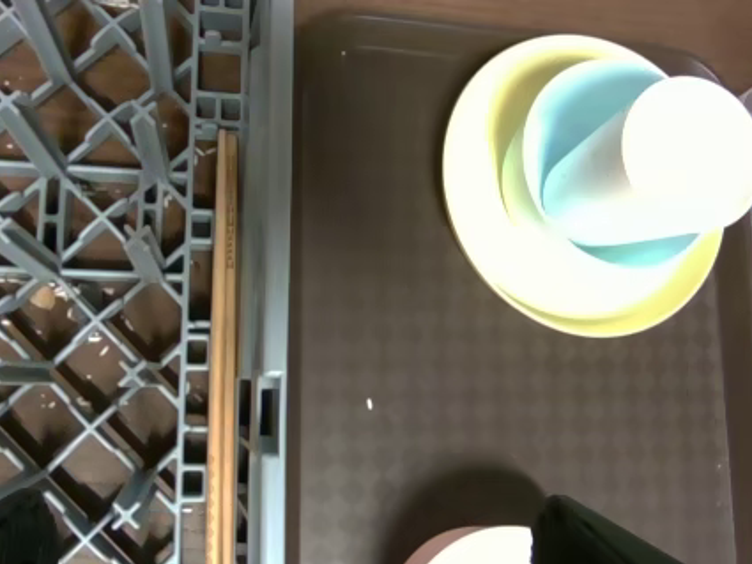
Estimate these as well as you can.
Turn this photo upside down. Is the gripper then to the right or left of the white cup?
Right.
If the goal is to get the white cup farther from the photo's vertical midline, should I tap its right or left side?
Left.
